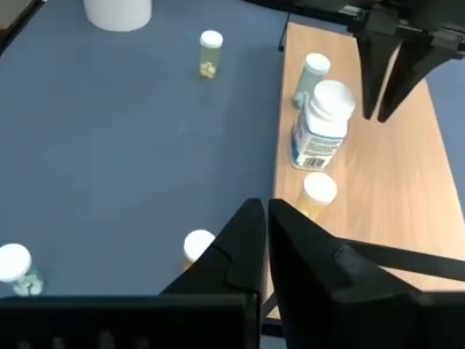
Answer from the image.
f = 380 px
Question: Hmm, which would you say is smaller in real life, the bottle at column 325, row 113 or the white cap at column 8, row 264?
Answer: white cap

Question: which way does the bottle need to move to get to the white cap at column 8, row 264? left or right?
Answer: left

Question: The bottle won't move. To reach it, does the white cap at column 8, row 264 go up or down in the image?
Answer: up

